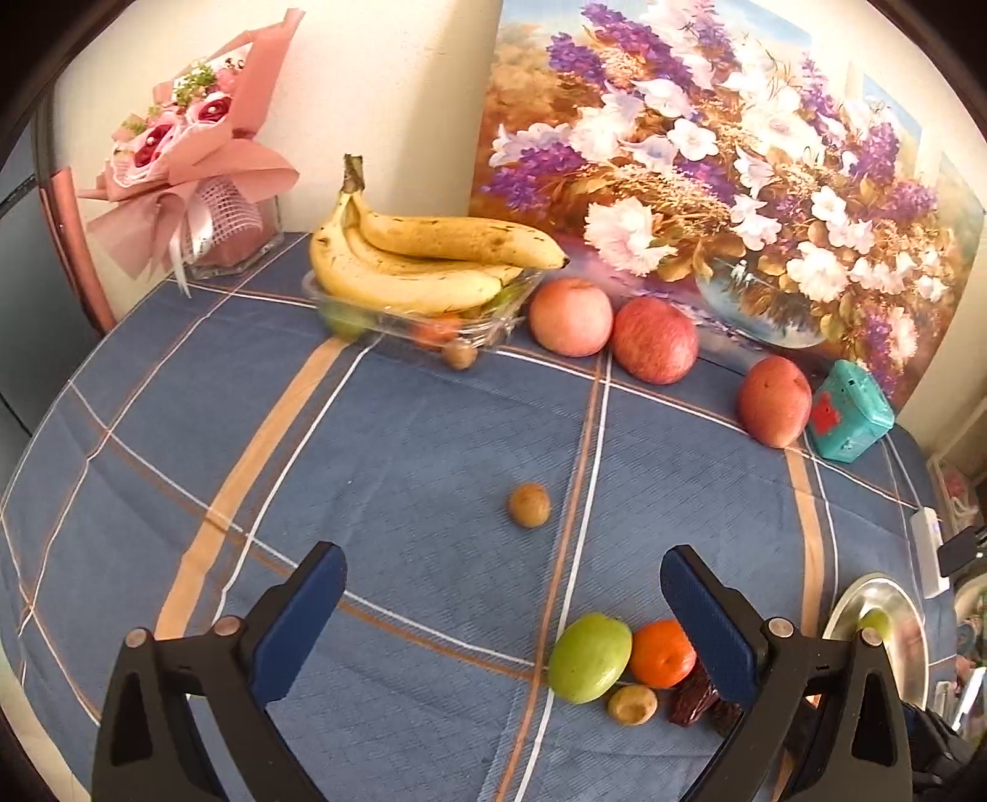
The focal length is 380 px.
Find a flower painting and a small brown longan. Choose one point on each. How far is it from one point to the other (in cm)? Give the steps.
Flower painting: pixel (683, 143), depth ≈ 22.1 cm
Small brown longan: pixel (529, 505), depth ≈ 21.5 cm
Difference in the image plane ≈ 31.8 cm
Depth difference = 22.1 - 21.5 = 0.6 cm
Distance = √(difference in the image plane² + depth difference²) = √(31.8² + 0.6²) = 31.8 cm
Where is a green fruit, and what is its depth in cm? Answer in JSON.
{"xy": [591, 656], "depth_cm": 15.5}
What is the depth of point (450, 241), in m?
0.26
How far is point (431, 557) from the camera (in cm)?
20.8
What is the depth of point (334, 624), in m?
0.18
